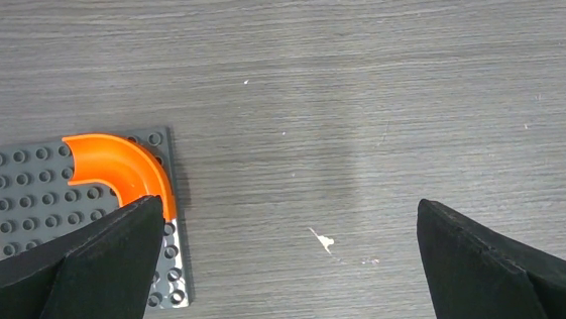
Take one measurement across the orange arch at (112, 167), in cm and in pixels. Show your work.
Actual size ~ 7.4 cm
Opposite edges: (71, 150), (173, 194)
Apparent size = sqrt((173 - 71)**2 + (194 - 150)**2) = 111 px
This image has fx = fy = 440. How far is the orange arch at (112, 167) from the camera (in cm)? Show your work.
Depth = focal length * actual size / apparent size = 440 * 7.4 / 111 = 29.3 cm
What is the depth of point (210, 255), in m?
0.314
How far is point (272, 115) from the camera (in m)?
0.313
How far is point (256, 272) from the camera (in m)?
0.315
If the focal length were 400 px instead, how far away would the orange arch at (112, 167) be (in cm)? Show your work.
Depth = focal length * actual size / apparent size = 400 * 7.4 / 111 = 26.7 cm
